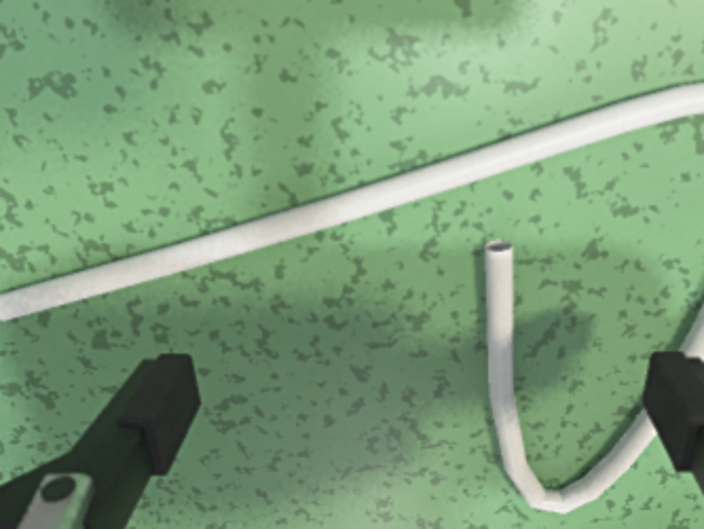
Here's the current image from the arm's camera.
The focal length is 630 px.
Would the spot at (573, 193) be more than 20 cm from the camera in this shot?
Nope
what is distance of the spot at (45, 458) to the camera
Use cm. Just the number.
17.4
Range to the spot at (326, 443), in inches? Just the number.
6.5
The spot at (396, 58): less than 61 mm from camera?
Nope
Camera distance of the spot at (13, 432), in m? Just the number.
0.170
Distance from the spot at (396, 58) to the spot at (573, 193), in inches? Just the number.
1.8
